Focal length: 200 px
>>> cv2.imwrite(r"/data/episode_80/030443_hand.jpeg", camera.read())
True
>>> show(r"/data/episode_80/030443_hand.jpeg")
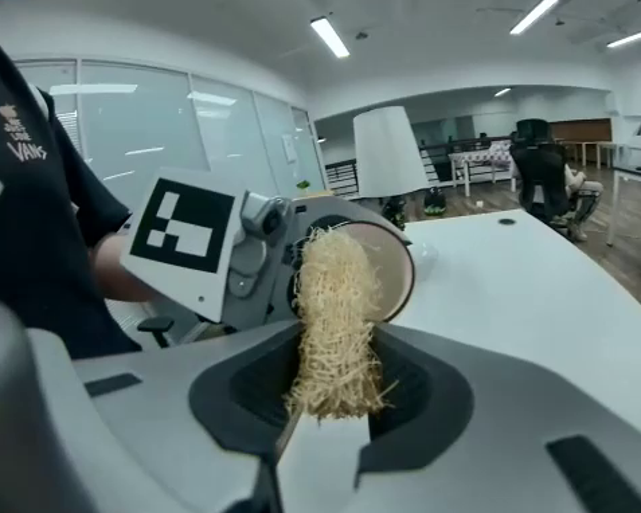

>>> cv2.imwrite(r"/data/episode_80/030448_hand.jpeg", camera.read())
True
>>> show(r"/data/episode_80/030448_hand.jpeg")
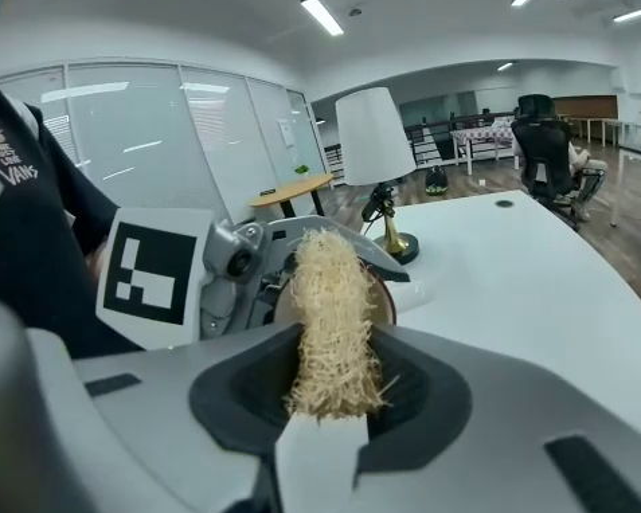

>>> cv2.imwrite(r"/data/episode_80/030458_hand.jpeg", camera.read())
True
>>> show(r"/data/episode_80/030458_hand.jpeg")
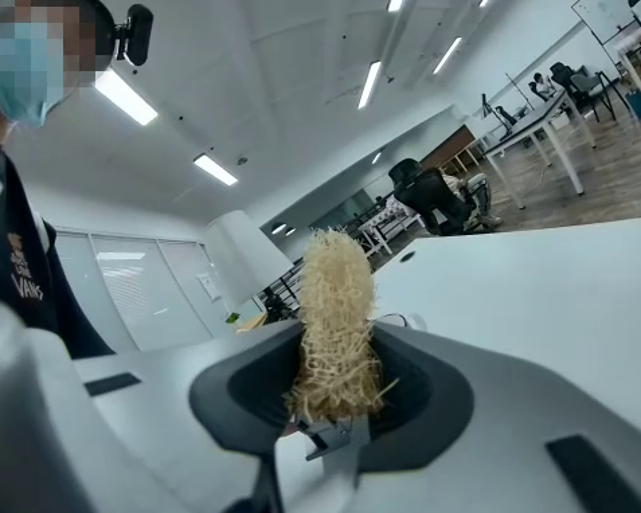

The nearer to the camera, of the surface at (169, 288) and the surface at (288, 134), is the surface at (169, 288).
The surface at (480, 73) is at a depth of 3.06 m.
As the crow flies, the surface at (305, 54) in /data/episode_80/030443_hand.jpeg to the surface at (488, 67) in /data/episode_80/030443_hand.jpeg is 4.02 m.
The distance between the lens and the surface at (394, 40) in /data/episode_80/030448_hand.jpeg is 2.59 m.
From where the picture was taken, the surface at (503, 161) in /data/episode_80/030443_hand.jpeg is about 2.43 m away.
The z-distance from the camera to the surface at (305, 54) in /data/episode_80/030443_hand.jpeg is 3.01 m.
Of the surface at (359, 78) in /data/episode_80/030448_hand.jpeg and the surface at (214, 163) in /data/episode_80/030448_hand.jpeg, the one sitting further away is the surface at (359, 78) in /data/episode_80/030448_hand.jpeg.
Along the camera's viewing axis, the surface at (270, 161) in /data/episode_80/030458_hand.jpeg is 4.75 m out.
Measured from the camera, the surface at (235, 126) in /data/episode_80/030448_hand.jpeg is 2.13 m away.
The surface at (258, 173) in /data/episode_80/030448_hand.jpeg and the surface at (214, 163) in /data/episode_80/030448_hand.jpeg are 0.71 m apart.
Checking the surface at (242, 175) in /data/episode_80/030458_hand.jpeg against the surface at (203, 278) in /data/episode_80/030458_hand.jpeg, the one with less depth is the surface at (203, 278) in /data/episode_80/030458_hand.jpeg.
